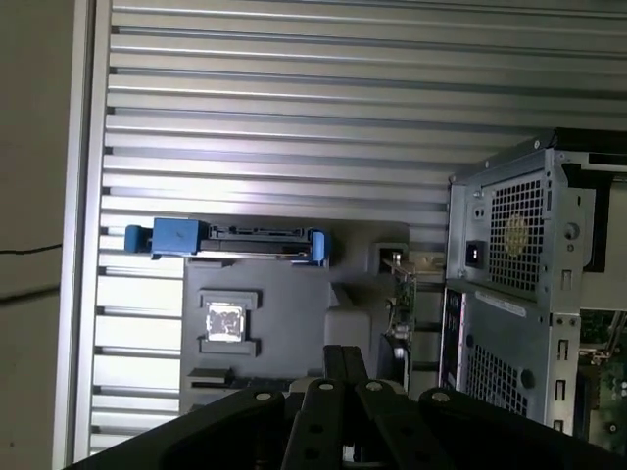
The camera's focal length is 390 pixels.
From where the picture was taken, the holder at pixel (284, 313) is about 14.6 inches away.
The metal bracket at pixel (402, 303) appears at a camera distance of 12.7 inches.
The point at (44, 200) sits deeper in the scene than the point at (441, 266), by 32.0 inches.
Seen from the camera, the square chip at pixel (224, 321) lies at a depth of 14.2 inches.
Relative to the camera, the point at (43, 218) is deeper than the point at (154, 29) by 32.2 inches.
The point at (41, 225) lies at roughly 47.0 inches from the camera.
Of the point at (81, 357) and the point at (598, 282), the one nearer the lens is the point at (598, 282).
